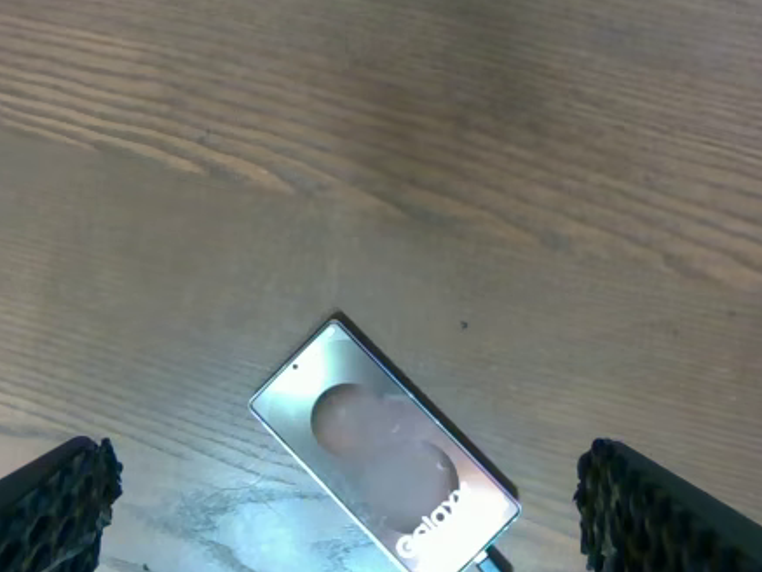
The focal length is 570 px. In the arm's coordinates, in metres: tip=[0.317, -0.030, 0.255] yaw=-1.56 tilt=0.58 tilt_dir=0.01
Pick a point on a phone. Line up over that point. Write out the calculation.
Phone: pixel (342, 410)
Going straight down, the gripper lands at: (348, 380)
Error right in the picture ≈ -0.004 m
Error up in the picture ≈ -0.019 m
Picture right, in the arm's axes = (cos(yaw), sin(yaw)) = (cos(-1.56), sin(-1.56)) = (0.011, -1.000)
Picture up, in the arm's axes = (-sin(yaw), cos(yaw)) = (1.000, 0.011)
Move = error right × picture right + error up × picture up = -0.004 × (0.011, -1.000) + (-0.019) × (1.000, 0.011) = (-0.019, 0.004) m
New position = tip + move = (0.317, -0.030) + (-0.019, 0.004) = (0.298, -0.026) m
Distance to move = √((-0.019)² + 0.004²) = 0.019 m
Lined up before the move (within 0.02 m)? 0.019 < 0.02, so yes
